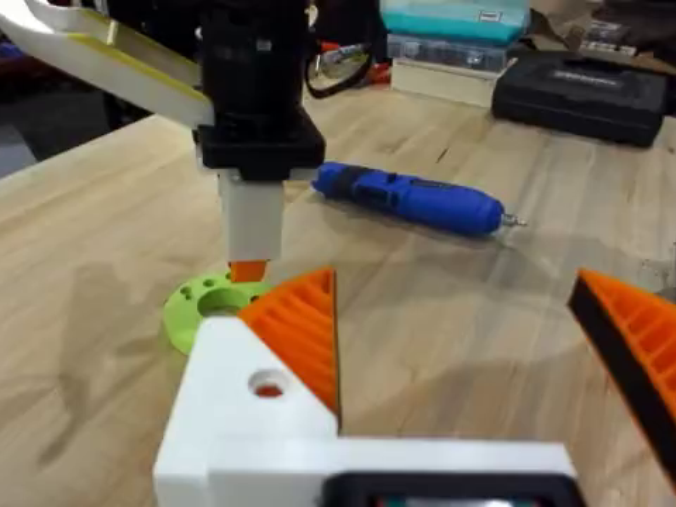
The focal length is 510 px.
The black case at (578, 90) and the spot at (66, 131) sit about 164.8 cm from each other.
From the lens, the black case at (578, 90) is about 75.3 cm away.
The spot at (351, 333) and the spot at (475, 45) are 62.9 cm apart.
